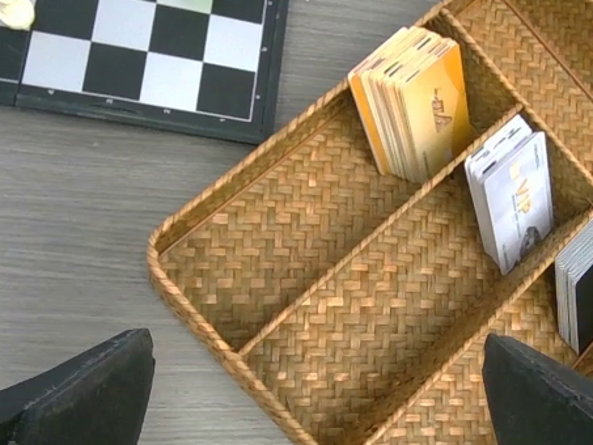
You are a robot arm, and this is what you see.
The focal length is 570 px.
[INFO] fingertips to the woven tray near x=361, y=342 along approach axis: 12.7 centimetres
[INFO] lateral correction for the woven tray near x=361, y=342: right
